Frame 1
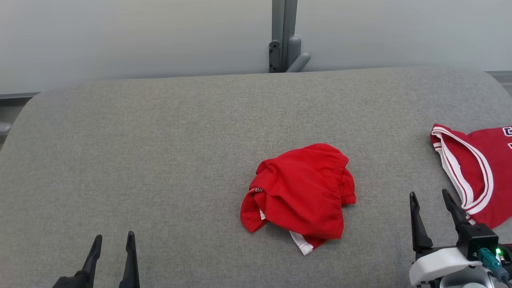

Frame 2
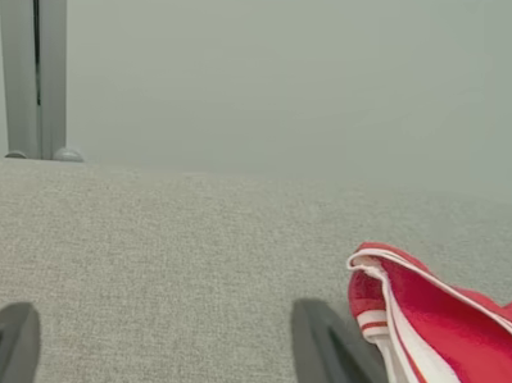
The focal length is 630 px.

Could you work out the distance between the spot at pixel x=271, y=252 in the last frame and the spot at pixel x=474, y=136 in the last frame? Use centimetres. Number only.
55.5
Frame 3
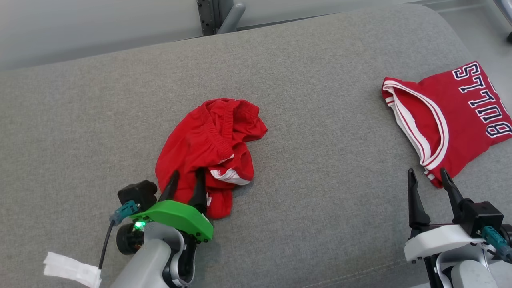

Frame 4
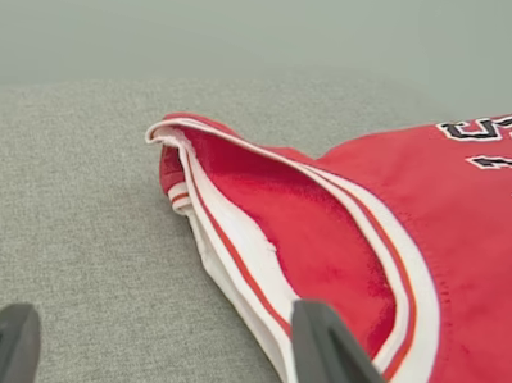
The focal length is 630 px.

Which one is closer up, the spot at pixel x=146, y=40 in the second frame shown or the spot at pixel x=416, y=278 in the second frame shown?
spot at pixel x=416, y=278 in the second frame shown
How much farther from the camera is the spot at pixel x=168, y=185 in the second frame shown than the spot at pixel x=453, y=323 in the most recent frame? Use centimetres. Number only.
22.9
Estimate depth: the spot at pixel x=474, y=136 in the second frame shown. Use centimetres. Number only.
85.4
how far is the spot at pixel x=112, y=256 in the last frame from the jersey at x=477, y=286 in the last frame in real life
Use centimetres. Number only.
13.9
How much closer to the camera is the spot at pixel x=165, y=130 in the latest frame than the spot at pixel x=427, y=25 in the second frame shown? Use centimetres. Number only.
50.5
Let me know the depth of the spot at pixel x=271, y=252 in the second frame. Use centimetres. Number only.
37.1
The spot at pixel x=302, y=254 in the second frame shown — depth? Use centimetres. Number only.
37.8
